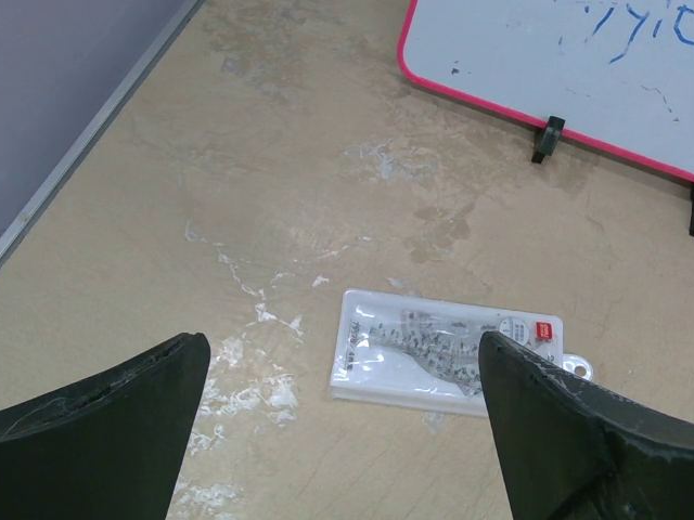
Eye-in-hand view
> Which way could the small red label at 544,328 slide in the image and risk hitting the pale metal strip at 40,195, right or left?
left
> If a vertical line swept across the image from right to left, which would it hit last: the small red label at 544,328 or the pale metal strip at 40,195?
the pale metal strip
